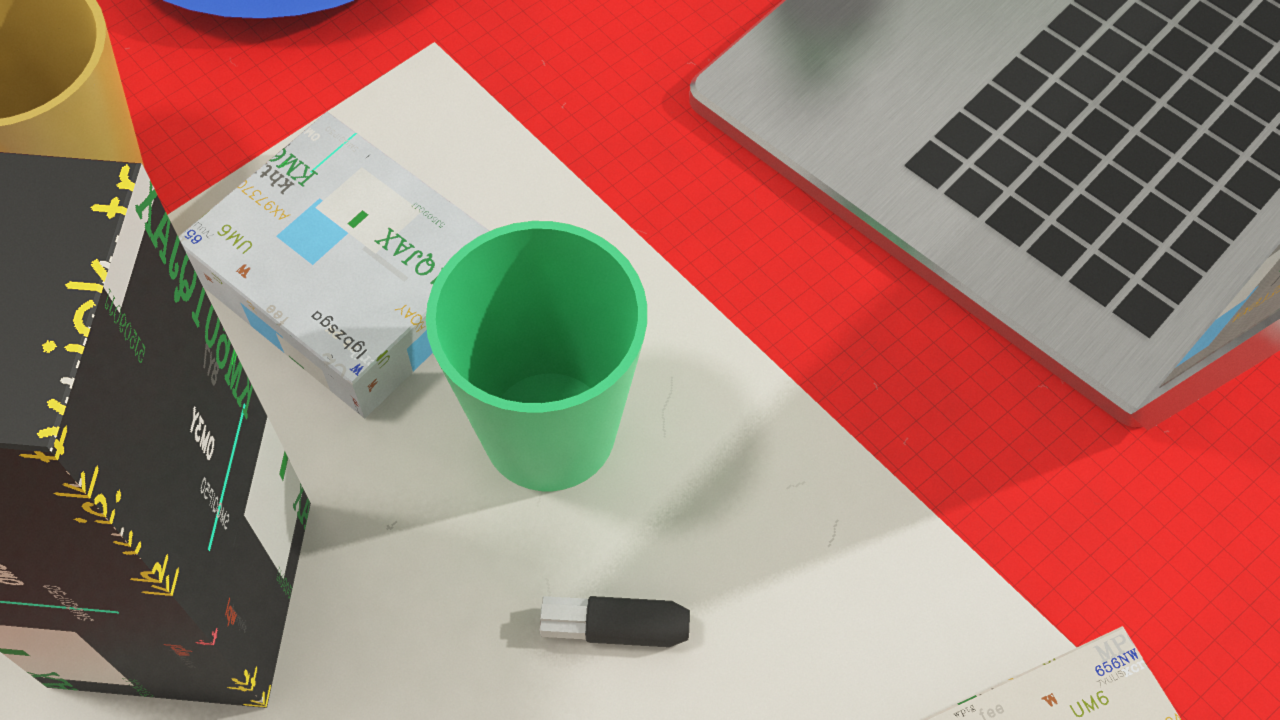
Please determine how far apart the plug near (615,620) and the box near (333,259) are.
6 inches
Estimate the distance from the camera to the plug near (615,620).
18 inches
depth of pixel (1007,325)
20 inches
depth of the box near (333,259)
20 inches
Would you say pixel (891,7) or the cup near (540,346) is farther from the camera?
Pixel (891,7)
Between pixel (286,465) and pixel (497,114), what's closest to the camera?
Pixel (286,465)
